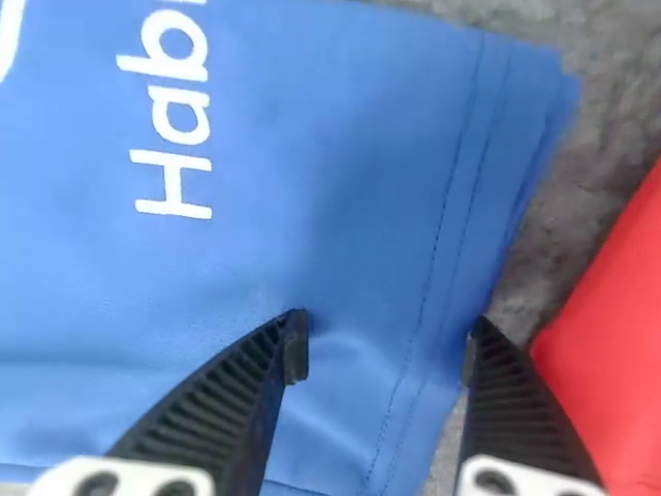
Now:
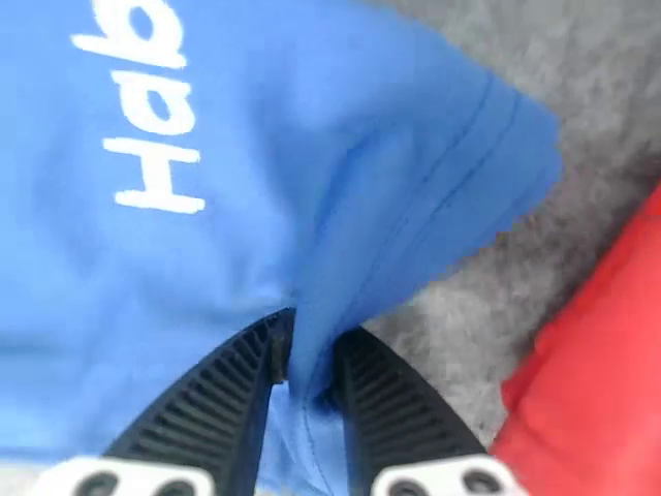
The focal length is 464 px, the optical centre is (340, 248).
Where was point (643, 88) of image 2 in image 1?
[618, 105]
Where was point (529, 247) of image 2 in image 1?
[522, 255]
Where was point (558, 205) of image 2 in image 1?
[547, 214]
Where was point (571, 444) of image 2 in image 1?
hidden
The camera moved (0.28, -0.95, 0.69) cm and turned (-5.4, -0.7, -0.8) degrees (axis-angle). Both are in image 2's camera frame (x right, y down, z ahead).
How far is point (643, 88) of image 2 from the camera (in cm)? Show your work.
In image 1: (618, 105)
Lens distortion: small
Without the rotation = (618, 105) rotated by (5.4, 0.7, 0.8) degrees = (638, 58)
Disparity in y = 58 - 88 = -30 px
Pixels from centre = 58 - 248 = -190 px
Depth = (focal length · move down - pixels from centre · move ahead) / disparity = (464 · (-0.95) - (-190) · 0.69) / (-30) = (-440.8 - (-131.1)) / (-30) = -309.7 / (-30) = 10.3 cm
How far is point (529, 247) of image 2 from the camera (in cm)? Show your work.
In image 1: (522, 255)
Lens distortion: small
Without the rotation = (522, 255) rotated by (5.4, 0.7, 0.8) degrees = (529, 214)
Disparity in y = 214 - 247 = -33 px
Pixels from centre = 214 - 248 = -34 px
Depth = (focal length · move down - pixels from centre · move ahead) / disparity = (464 · (-0.95) - (-34) · 0.69) / (-33) = (-440.8 - (-23.46)) / (-33) = -417.34 / (-33) = 12.6 cm
